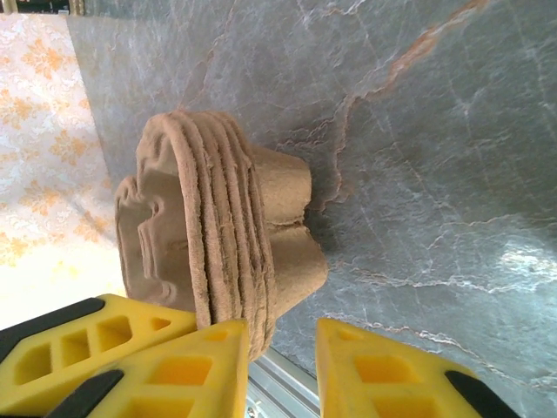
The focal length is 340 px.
the spot at pixel <102, 299> depth value = 4.7 inches
true distance the spot at pixel <398, 260> to the spot at pixel <505, 337> = 1.8 inches
direct distance the spot at pixel <102, 299>–the spot at pixel <486, 374> = 5.6 inches
lens-to-spot at pixel <505, 337> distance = 4.6 inches
the spot at pixel <406, 73> distance to camera = 4.7 inches
